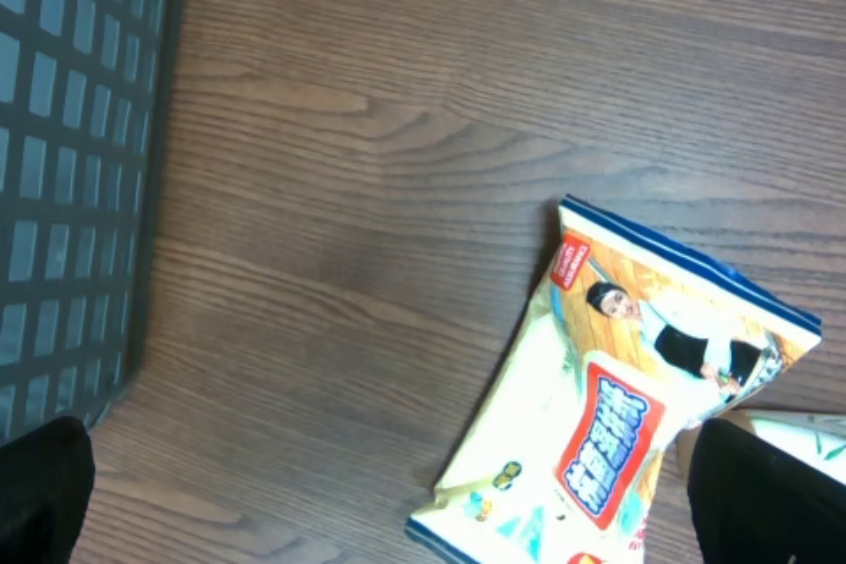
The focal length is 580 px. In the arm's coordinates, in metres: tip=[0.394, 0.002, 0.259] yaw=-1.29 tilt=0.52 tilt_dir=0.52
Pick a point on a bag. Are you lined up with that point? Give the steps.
Bag: pixel (654, 337)
Spot straight below the gripper: (437, 323)
Error right in the image ≈ 0.110 m
Error up in the image ≈ -0.001 m
Image right, in the arm's axes = (cos(yaw), sin(yaw)) = (cos(-1.29), sin(-1.29)) = (0.277, -0.961)
Image up, in the arm's axes = (-sin(yaw), cos(yaw)) = (0.961, 0.277)
Move = error right · image right + error up · image up = 0.110 · (0.277, -0.961) + (-0.001) · (0.961, 0.277) = (0.030, -0.106) m
Goal = tip + move = (0.394, 0.002) + (0.030, -0.106) = (0.424, -0.104) m
Length of the move = √(0.030² + (-0.106)²) = 0.110 m
Lined up (within 0.02 m)? 0.110 ≥ 0.02, so no
